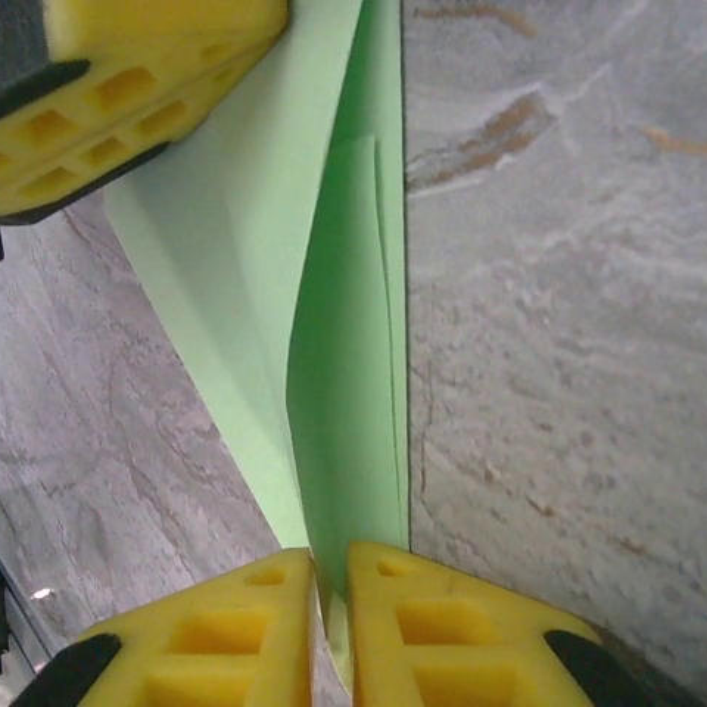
In this image, the depth of the paper at (348, 339) is roughly nine centimetres.
To bring the jaws onto the paper at (348, 339) vertically in the wrist view, the gripper should travel three centimetres up.
